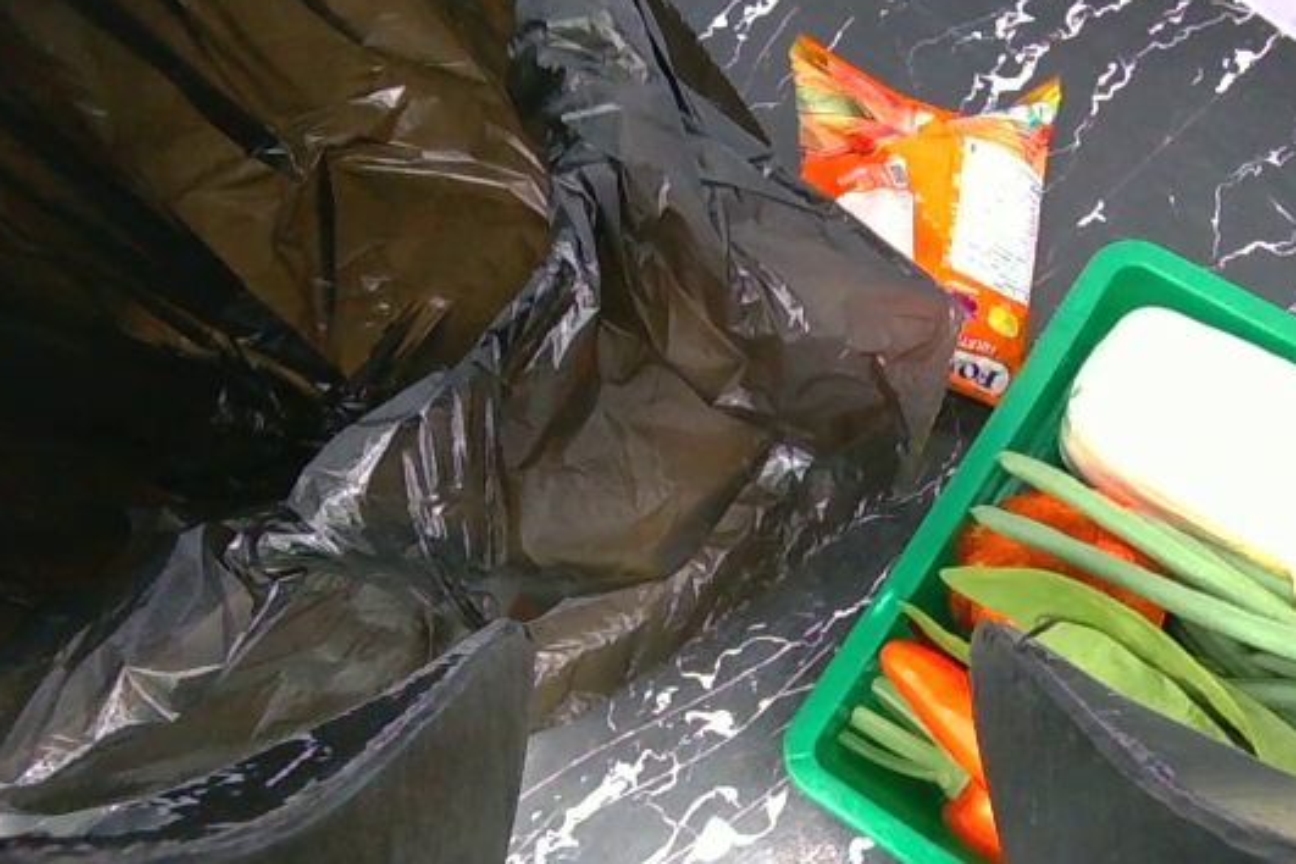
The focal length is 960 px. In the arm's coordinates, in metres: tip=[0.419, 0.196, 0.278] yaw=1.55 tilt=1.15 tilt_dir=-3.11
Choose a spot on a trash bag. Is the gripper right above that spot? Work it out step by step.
Trash bag: at (418, 313)
Spot straight below the gripper: (823, 734)
Offset right in the image ≈ -0.173 m
Offset up in the image ≈ 0.181 m
Image right, in the arm's axes = (cos(yaw), sin(yaw)) = (cos(1.55), sin(1.55)) = (0.021, 1.000)
Image up, in the arm's axes = (-sin(yaw), cos(yaw)) = (-1.000, 0.021)
Move = offset right · image right + offset up · image up = -0.173 · (0.021, 1.000) + 0.181 · (-1.000, 0.021) = (-0.185, -0.169) m
Target = tip + move = (0.419, 0.196) + (-0.185, -0.169) = (0.234, 0.027) m
Length of the move = √((-0.185)² + (-0.169)²) = 0.251 m
Lined up (within 0.02 m)? 0.251 ≥ 0.02, so no
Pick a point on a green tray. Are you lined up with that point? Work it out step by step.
Green tray: at (1128, 277)
Spot straight below the gripper: (823, 734)
Offset right in the image ≈ 0.122 m
Offset up in the image ≈ 0.172 m
Image right, in the arm's axes = (cos(yaw), sin(yaw)) = (cos(1.55), sin(1.55)) = (0.021, 1.000)
Image up, in the arm's axes = (-sin(yaw), cos(yaw)) = (-1.000, 0.021)
Move = offset right · image right + offset up · image up = 0.122 · (0.021, 1.000) + 0.172 · (-1.000, 0.021) = (-0.169, 0.126) m
Target = tip + move = (0.419, 0.196) + (-0.169, 0.126) = (0.250, 0.322) m
Length of the move = √((-0.169)² + 0.126²) = 0.211 m
Lined up (within 0.02 m)? 0.211 ≥ 0.02, so no
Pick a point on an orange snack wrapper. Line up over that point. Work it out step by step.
Orange snack wrapper: at (943, 184)
Spot straight below the gripper: (823, 734)
Offset right in the image ≈ 0.054 m
Offset up in the image ≈ 0.221 m
Image right, in the arm's axes = (cos(yaw), sin(yaw)) = (cos(1.55), sin(1.55)) = (0.021, 1.000)
Image up, in the arm's axes = (-sin(yaw), cos(yaw)) = (-1.000, 0.021)
Move = offset right · image right + offset up · image up = 0.054 · (0.021, 1.000) + 0.221 · (-1.000, 0.021) = (-0.220, 0.059) m
Target = tip + move = (0.419, 0.196) + (-0.220, 0.059) = (0.199, 0.255) m
Length of the move = √((-0.220)² + 0.059²) = 0.228 m
Already lined up (within 0.02 m)? 0.228 ≥ 0.02, so no
